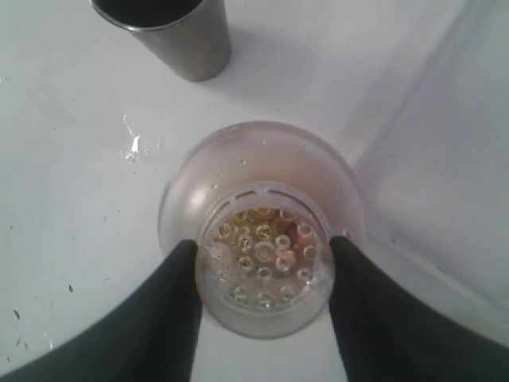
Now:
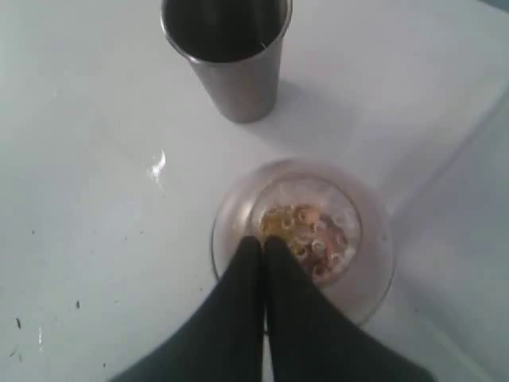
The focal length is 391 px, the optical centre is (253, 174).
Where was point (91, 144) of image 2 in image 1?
[49, 128]
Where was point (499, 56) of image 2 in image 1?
out of view
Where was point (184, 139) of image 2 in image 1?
[144, 108]
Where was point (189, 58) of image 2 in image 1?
[127, 28]
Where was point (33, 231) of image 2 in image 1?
[11, 225]
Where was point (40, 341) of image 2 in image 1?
[43, 328]
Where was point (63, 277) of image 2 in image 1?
[50, 264]
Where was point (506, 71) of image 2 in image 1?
out of view
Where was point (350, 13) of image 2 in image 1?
out of view
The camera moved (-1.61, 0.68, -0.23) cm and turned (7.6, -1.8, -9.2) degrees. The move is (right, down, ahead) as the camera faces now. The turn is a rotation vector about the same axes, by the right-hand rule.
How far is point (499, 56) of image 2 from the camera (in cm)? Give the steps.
Same point in image 1: out of view, so can't triangulate
Depth ~ 37.3 cm
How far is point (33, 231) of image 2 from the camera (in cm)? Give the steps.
Same point in image 1: (11, 225)
Lens distortion: small
Without the rotation = (11, 225) rotated by (-7.6, 1.8, 9.2) degrees = (14, 238)
Parallax in x = 14 - 33 = -19 px
Pixels from centre = 14 - 253 = -239 px
Depth = (focal length * move right - pixels from centre * move ahead) / parallax = (391 * (-1.61) - (-239) * (-0.23)) / (-19) = (-629.51 - 54.97) / (-19) = -684.48 / (-19) = 36.0 cm
